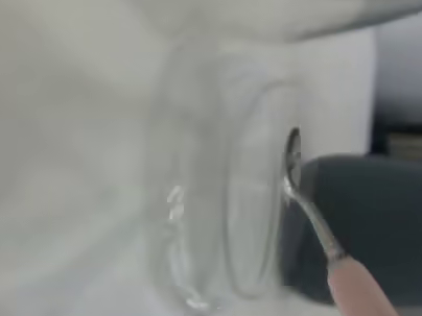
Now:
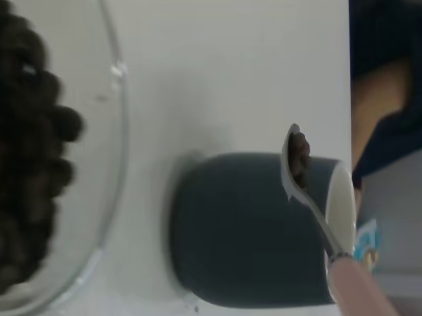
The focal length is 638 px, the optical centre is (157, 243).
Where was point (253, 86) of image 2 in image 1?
[330, 141]
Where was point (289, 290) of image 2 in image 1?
[411, 269]
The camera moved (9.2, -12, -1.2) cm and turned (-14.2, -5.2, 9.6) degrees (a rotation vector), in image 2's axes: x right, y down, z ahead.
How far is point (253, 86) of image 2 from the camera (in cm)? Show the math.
Match in image 1: (330, 141)
Lens distortion: small
Without the rotation = (330, 141) rotated by (14.2, 5.2, -9.6) degrees = (375, -74)
Parallax in y = -74 − 86 = -160 px
Pixels from centre = -74 − 243 = -317 px
Depth = (focal length × move down − pixels from centre × move ahead) / parallax = (638 × (-12) − (-317) × (-1.2)) / (-160) = (-7656 − 380.4) / (-160) = -8036.4 / (-160) = 50.2 cm
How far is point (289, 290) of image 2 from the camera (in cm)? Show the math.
Match in image 1: (411, 269)
Lens distortion: small
Without the rotation = (411, 269) rotated by (14.2, 5.2, -9.6) degrees = (477, 56)
Parallax in y = 56 − 290 = -234 px
Pixels from centre = 56 − 243 = -187 px
Depth = (focal length × move down − pixels from centre × move ahead) / parallax = (638 × (-12) − (-187) × (-1.2)) / (-234) = (-7656 − 224.4) / (-234) = -7880.4 / (-234) = 33.7 cm
